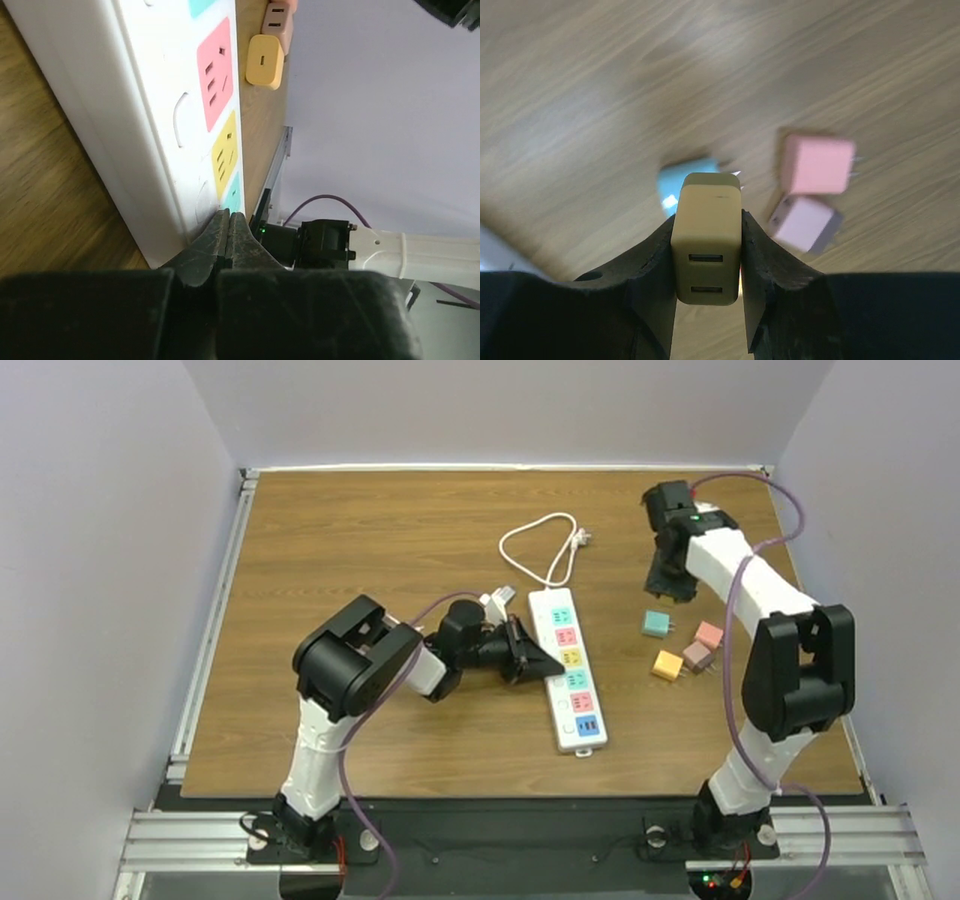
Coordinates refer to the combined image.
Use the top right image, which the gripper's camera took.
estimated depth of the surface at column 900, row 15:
8.4 inches
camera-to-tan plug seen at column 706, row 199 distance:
4.7 inches
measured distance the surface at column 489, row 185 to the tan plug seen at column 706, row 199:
7.3 inches
